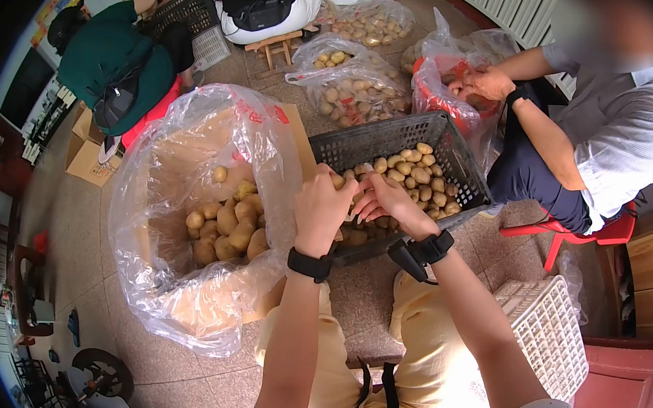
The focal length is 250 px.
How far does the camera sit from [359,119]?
95.4 centimetres

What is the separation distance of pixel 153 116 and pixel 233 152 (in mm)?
579

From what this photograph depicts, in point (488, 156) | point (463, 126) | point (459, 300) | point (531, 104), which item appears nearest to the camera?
point (459, 300)

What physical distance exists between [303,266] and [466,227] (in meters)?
0.784

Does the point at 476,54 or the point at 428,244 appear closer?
the point at 428,244

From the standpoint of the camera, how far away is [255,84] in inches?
45.31

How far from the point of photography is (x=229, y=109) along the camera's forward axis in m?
0.526

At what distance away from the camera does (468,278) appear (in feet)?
0.902

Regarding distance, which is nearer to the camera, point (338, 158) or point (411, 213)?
point (411, 213)

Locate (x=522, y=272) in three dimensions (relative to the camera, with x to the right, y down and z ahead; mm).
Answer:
(800, 263, 740)

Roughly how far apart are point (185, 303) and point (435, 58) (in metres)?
1.006

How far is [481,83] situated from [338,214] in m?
0.481

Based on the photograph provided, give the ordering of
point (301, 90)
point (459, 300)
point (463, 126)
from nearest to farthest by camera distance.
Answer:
point (459, 300)
point (463, 126)
point (301, 90)

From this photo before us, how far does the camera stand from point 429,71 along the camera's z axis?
68.8 centimetres

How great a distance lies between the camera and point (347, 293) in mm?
800

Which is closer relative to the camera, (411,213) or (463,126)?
(411,213)

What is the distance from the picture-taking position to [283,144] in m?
0.494

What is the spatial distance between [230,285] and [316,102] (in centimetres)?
84.9

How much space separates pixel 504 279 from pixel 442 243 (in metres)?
0.749

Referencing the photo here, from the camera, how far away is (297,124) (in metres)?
0.557

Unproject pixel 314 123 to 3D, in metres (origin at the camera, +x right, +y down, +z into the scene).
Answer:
(-0.053, -0.346, 1.023)

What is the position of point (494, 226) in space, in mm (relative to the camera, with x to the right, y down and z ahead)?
(666, 77, 816)

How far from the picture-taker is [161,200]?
1.603ft
